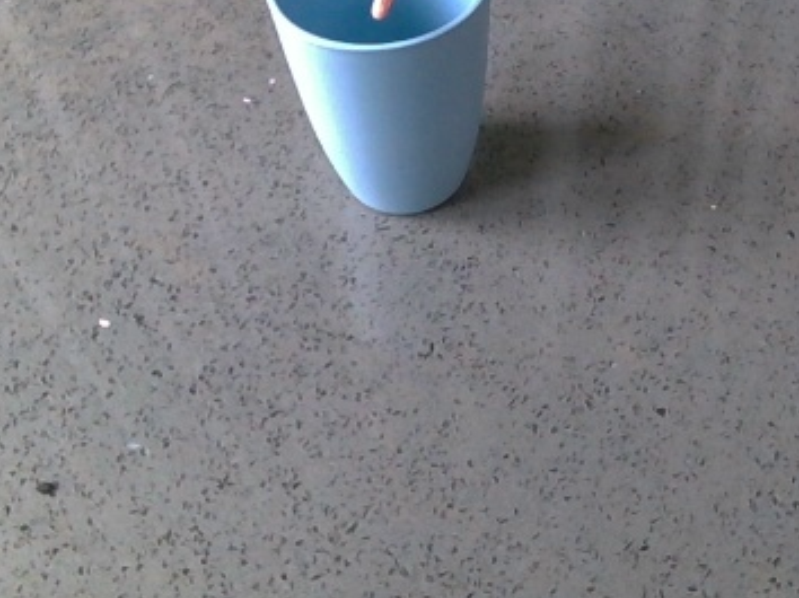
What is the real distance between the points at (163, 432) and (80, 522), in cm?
3.8
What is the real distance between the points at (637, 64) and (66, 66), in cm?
28.5
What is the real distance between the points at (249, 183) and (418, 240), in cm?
8.3
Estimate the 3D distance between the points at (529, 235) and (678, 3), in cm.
18.1
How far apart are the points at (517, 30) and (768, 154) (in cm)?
14.3
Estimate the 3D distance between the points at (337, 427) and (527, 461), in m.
0.07
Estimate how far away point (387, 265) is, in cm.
36.4
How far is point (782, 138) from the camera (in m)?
0.41
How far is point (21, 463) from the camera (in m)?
0.31
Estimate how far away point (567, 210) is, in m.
0.38
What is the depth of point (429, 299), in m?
0.35
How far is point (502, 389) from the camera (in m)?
0.33
